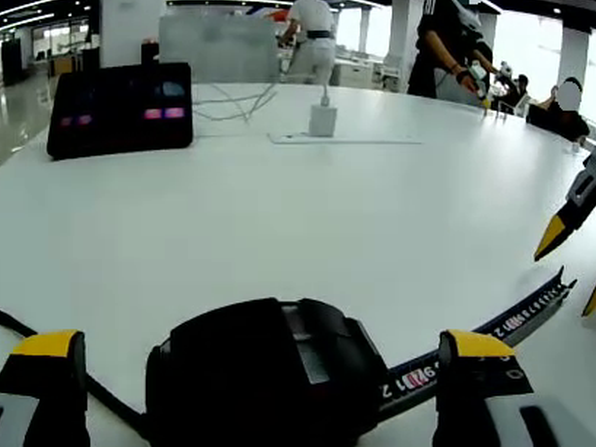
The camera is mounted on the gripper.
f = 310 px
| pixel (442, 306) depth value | 21.2 centimeters |
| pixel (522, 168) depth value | 55.3 centimeters |
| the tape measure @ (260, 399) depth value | 7.3 centimeters |
